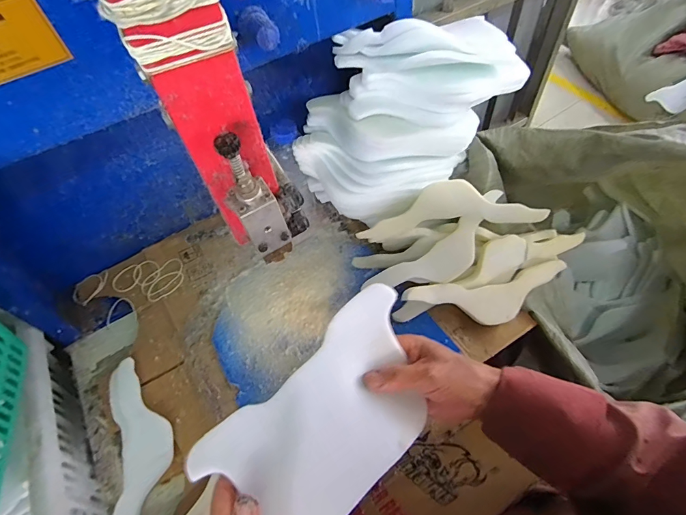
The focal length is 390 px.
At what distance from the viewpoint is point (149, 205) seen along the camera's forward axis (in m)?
0.659

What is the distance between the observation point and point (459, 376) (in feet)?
1.192

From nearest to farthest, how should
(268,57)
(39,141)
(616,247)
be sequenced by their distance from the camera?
(39,141) < (268,57) < (616,247)

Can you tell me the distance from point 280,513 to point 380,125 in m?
0.452

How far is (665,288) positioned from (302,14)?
95.7cm

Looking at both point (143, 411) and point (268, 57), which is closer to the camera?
point (268, 57)

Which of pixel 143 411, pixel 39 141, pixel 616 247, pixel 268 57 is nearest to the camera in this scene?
pixel 39 141

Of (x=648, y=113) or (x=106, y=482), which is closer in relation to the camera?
(x=106, y=482)

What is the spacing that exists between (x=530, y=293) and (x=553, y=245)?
81 millimetres

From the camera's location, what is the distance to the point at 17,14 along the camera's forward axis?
0.334 m

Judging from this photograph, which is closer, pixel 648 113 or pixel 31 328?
pixel 31 328

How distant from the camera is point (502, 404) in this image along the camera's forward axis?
1.206 feet

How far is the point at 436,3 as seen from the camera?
735 mm

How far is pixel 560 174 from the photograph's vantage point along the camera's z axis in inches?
26.51

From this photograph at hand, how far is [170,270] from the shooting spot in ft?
2.246

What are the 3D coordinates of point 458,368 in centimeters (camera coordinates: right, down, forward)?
(10.9, 10.5, 36.9)

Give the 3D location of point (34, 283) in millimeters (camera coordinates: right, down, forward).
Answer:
(-484, 41, 610)

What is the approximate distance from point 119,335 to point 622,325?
1.067 metres

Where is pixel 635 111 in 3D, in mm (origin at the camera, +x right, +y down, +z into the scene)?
(1238, -616, 1647)

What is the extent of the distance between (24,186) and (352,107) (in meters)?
0.463

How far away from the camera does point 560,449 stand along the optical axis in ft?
1.172

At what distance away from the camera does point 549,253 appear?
1.967 ft

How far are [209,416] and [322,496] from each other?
0.265 m
